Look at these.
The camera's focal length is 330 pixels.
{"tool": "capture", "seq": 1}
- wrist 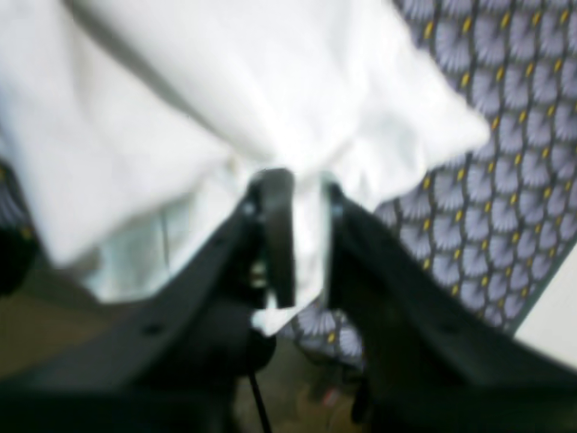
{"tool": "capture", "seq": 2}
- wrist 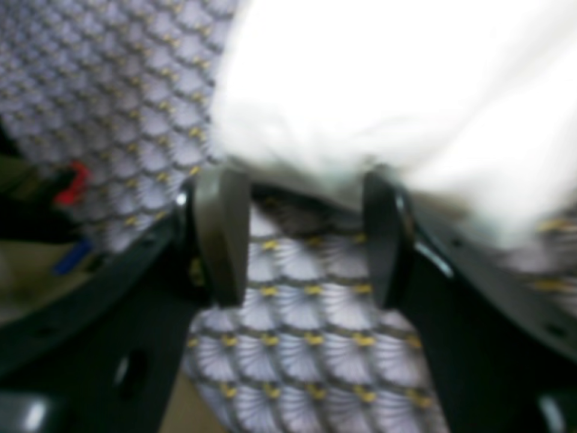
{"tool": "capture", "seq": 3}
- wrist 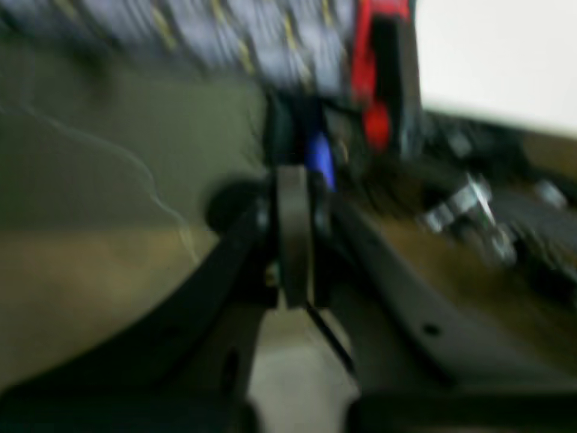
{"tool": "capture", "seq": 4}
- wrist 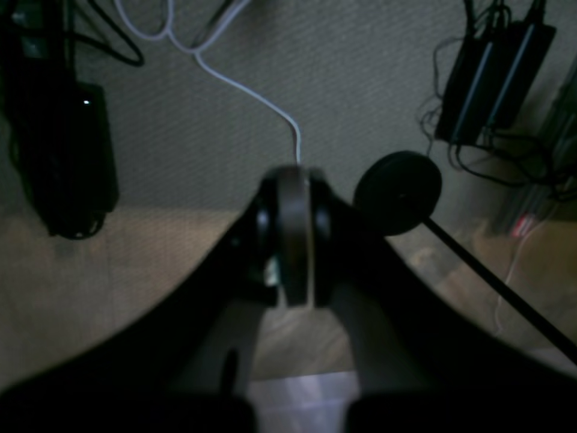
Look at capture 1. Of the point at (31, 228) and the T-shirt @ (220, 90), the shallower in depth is the T-shirt @ (220, 90).
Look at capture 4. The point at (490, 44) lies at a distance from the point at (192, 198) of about 62.2 cm.
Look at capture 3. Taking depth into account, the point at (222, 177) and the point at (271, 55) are 80.7 cm apart.
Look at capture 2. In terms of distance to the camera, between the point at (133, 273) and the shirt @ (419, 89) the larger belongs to the shirt @ (419, 89).
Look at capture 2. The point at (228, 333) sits 19.5 cm from the camera.
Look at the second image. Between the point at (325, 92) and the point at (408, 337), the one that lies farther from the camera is the point at (408, 337).
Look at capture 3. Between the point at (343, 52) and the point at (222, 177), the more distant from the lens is the point at (222, 177).
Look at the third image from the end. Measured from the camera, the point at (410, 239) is 8.0 cm away.
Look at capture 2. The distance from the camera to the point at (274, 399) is 18.1 cm.
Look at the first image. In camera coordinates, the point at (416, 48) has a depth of 18.0 cm.
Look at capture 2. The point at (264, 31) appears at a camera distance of 14.0 cm.
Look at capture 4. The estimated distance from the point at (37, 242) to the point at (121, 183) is 20.3 cm.
